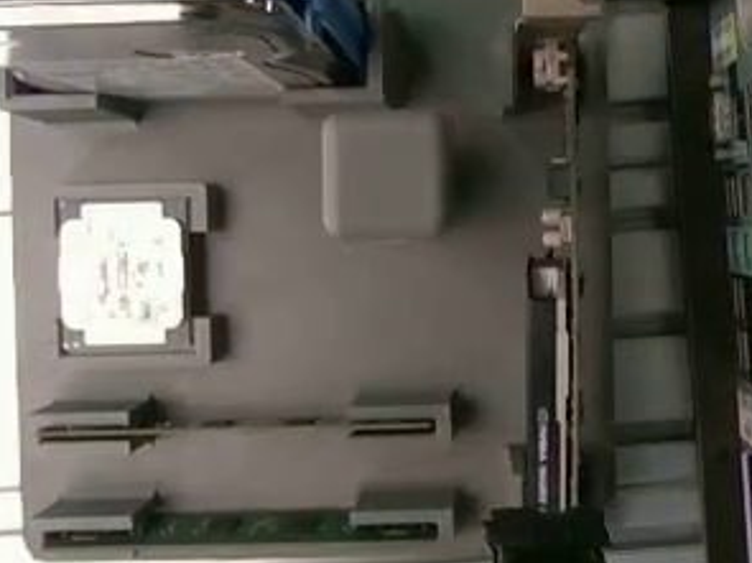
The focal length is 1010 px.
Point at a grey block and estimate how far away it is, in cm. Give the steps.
Pixel: (383, 169)
Opposite edges: (386, 110), (386, 238)
Apparent size = 238 - 110 = 128 px
Physical size ~ 2.9 cm
Depth = focal length * physical size / apparent size = 1010 * 2.9 / 128 = 22.9 cm
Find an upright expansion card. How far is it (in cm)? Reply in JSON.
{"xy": [567, 281], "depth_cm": 29.3}
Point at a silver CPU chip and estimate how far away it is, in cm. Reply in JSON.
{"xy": [126, 271], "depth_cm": 34.9}
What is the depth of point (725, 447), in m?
0.358
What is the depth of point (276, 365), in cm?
36.2
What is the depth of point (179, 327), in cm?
35.1
